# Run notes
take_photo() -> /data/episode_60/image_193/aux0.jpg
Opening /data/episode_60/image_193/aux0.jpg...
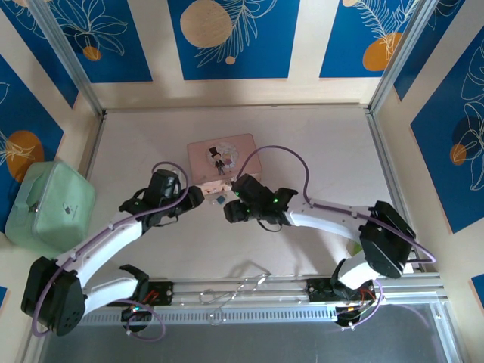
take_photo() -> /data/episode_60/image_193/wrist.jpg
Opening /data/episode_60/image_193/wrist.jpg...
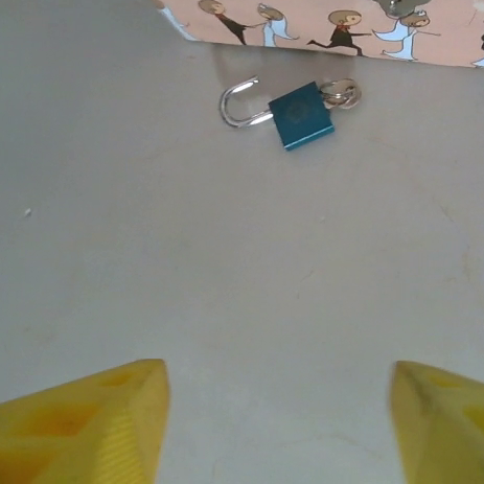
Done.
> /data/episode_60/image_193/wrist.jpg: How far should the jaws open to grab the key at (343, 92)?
Roughly 17 mm
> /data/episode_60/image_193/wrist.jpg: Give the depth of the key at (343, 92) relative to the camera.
Roughly 189 mm
